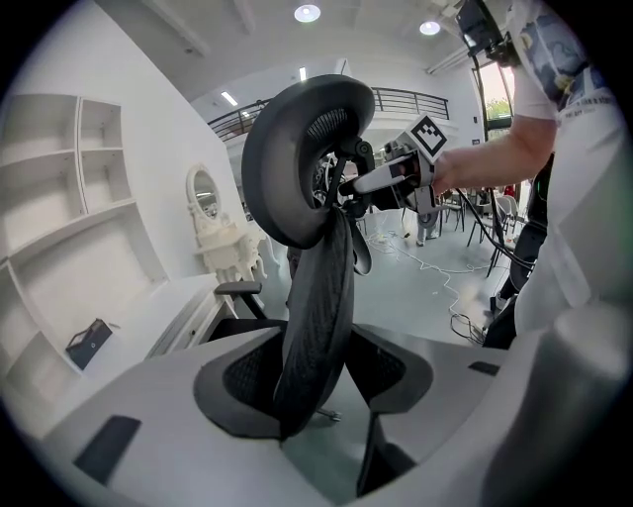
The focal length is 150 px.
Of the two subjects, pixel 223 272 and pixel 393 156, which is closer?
pixel 393 156

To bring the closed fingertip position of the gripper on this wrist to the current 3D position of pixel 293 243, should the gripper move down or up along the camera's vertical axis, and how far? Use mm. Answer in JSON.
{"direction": "up", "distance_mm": 61}

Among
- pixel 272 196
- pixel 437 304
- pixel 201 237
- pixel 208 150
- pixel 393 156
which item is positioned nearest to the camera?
pixel 272 196

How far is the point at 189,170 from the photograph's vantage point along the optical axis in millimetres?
1107

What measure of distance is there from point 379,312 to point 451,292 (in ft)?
2.494

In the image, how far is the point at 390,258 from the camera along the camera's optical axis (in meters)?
1.832

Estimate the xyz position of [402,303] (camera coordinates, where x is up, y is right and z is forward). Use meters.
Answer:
(-0.459, 0.772, 1.171)

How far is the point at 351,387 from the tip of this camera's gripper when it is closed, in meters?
1.001

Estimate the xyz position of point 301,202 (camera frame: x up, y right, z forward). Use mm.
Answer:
(41, -11, 120)

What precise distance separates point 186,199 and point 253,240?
80.0 cm

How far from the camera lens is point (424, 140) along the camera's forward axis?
0.157 m

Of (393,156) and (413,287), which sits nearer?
(393,156)

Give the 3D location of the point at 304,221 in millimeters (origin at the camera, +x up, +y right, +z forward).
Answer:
(26, -9, 124)

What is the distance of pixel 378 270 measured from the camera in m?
1.670

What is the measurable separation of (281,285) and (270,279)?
0.248 metres

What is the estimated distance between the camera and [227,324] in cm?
70.1

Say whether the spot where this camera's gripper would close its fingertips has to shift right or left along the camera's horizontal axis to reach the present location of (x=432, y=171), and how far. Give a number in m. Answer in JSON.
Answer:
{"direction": "right", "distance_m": 0.168}

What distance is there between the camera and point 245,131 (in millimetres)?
3389

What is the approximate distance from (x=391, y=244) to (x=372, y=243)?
302 millimetres

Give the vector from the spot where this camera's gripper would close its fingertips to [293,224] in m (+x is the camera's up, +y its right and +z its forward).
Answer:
(0.076, -0.026, 0.010)

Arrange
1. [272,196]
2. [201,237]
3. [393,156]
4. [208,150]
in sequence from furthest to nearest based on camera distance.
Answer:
1. [208,150]
2. [201,237]
3. [393,156]
4. [272,196]

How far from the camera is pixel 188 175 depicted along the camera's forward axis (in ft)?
3.582

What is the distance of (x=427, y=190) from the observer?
7.77 inches

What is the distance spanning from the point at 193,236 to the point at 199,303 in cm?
96.6

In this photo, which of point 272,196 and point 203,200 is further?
point 203,200

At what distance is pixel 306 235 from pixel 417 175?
209mm

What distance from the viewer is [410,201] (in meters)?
0.222
